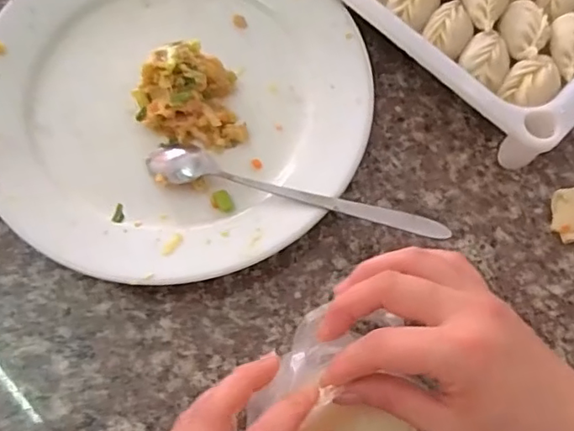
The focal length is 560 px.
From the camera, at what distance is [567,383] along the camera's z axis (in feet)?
0.789

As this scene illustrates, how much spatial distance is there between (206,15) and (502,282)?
0.864 ft

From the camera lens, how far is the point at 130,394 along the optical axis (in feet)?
1.033

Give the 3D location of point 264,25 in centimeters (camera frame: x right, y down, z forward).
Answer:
(-1.6, -12.7, 39.3)

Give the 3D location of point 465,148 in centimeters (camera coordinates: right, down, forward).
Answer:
(11.7, -4.3, 37.5)

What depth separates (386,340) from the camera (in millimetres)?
239

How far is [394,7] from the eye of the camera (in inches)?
14.48

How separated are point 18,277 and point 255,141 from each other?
0.551 feet

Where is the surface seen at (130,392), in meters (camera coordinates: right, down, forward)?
(-0.091, 0.103, 0.315)

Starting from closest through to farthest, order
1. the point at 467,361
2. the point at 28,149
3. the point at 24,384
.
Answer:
the point at 467,361, the point at 24,384, the point at 28,149

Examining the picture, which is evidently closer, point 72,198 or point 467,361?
point 467,361

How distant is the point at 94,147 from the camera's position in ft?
1.172

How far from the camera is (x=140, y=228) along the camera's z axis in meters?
0.335

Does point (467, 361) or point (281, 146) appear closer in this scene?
point (467, 361)

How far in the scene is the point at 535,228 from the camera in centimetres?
35.4

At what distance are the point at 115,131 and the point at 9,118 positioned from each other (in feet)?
0.213

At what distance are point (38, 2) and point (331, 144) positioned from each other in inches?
8.63

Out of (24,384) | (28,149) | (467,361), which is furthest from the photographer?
(28,149)

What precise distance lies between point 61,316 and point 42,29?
191mm

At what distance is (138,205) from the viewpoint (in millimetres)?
346

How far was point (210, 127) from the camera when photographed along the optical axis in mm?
356

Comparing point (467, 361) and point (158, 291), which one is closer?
point (467, 361)
